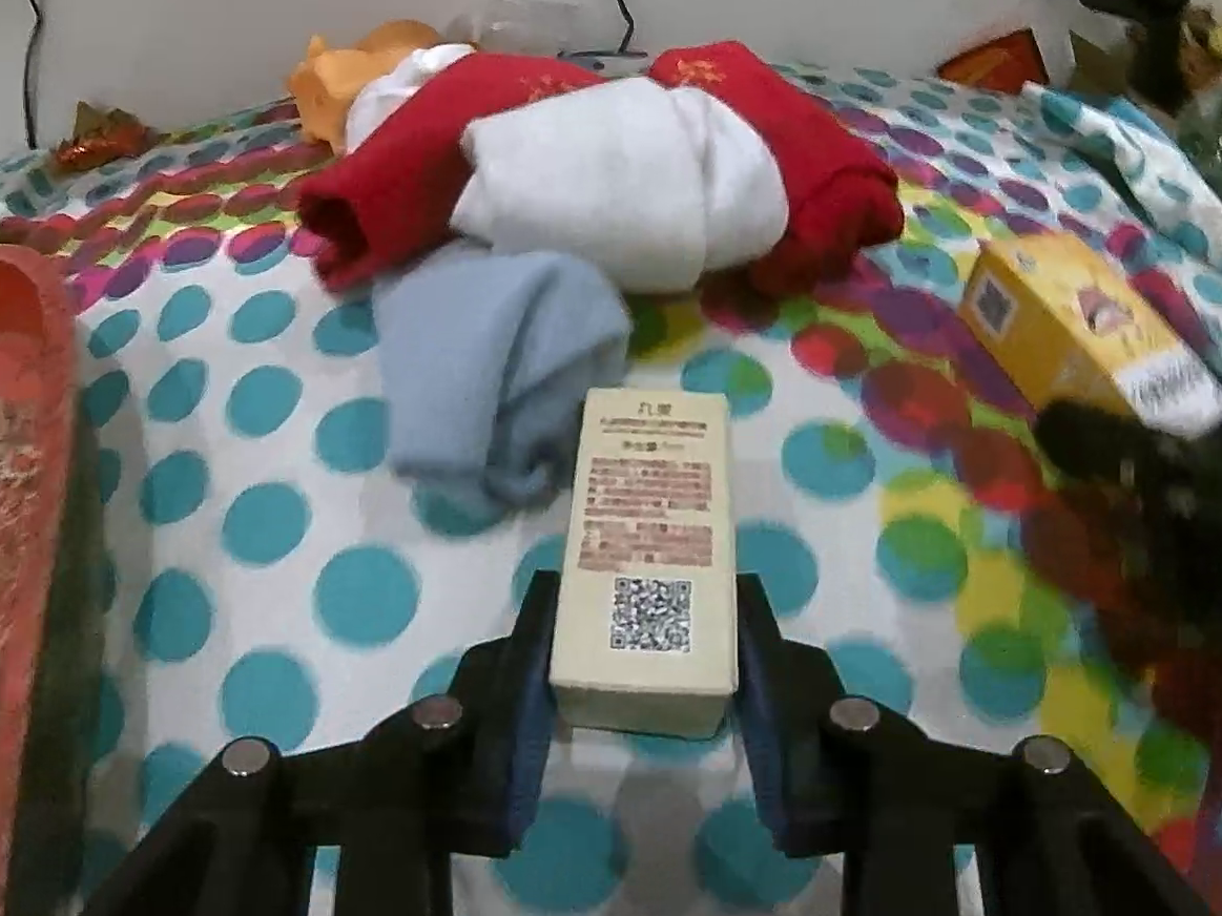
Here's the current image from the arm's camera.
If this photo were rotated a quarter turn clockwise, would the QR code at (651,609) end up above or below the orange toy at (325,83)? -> Below.
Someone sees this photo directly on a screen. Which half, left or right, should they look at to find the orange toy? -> Left.
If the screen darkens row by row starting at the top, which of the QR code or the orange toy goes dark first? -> The orange toy.
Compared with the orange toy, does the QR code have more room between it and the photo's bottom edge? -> No.
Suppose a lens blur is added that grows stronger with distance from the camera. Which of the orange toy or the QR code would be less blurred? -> The QR code.
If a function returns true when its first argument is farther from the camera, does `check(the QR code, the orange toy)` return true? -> No.
